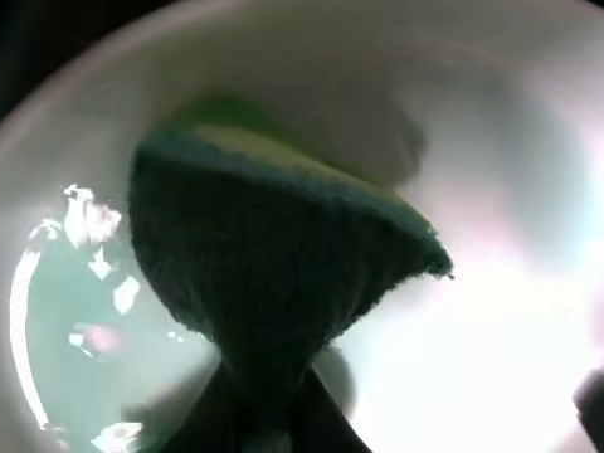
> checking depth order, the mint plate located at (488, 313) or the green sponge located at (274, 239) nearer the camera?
The green sponge.
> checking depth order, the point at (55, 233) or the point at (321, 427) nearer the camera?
The point at (321, 427).
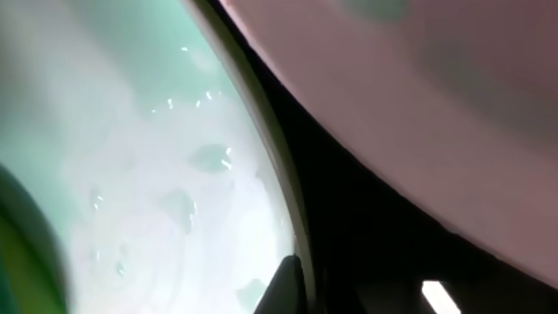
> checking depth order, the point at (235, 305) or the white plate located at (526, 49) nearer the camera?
The white plate located at (526, 49).
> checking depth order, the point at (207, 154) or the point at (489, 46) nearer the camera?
The point at (489, 46).
